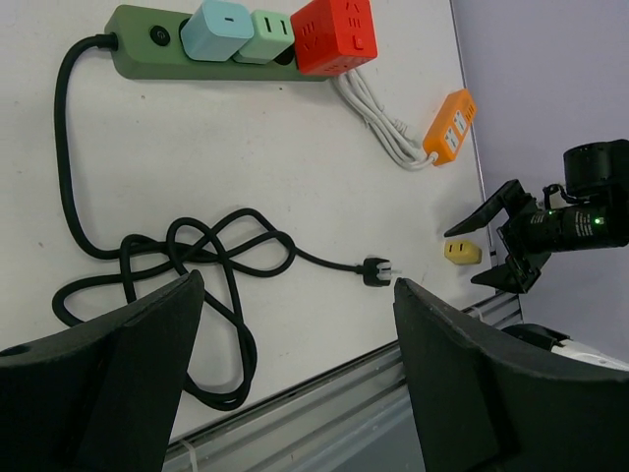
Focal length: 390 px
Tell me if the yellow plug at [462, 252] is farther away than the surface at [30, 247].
Yes.
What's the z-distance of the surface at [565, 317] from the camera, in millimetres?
The depth is 718 mm.
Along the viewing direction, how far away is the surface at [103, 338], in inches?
Somewhere near 3.2 in.
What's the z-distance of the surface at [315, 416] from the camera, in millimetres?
It's about 402 mm away.
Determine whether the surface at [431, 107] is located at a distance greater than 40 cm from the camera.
Yes.
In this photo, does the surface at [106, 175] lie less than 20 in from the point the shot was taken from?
Yes.
